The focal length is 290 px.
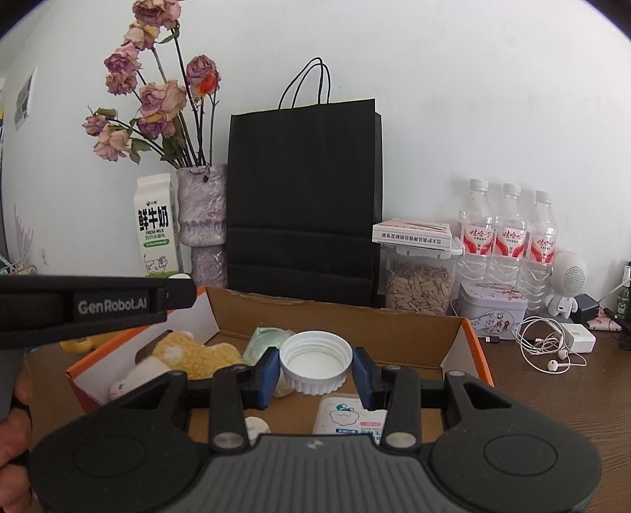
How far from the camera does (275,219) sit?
0.46m

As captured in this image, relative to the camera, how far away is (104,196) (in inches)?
28.50

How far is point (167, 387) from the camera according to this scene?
0.08 metres

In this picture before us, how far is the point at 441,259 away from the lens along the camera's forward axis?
1.257 feet

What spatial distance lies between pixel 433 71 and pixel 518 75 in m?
0.17

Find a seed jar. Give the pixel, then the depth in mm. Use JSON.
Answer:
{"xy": [417, 288], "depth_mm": 406}

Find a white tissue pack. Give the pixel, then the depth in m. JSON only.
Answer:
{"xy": [350, 418], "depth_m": 0.197}

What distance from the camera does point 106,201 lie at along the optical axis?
28.60 inches

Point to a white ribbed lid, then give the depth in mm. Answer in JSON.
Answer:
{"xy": [315, 365], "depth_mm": 130}

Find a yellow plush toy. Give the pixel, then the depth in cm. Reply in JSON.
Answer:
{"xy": [192, 351], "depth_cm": 25.7}

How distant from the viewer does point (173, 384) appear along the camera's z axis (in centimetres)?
7.7

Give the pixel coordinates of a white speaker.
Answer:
(569, 280)

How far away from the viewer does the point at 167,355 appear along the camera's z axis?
0.25 m

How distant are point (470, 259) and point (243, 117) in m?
0.45

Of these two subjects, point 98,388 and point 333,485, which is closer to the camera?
point 333,485

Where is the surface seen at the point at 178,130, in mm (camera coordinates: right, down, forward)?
(-233, -261, 406)

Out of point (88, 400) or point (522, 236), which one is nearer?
point (88, 400)

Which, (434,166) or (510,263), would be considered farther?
(434,166)

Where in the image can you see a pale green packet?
[268, 341]

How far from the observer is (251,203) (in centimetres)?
46.2

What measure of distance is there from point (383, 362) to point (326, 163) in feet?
0.93

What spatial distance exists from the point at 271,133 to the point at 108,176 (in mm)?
647

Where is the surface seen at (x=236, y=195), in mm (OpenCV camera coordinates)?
(-136, -150, 466)
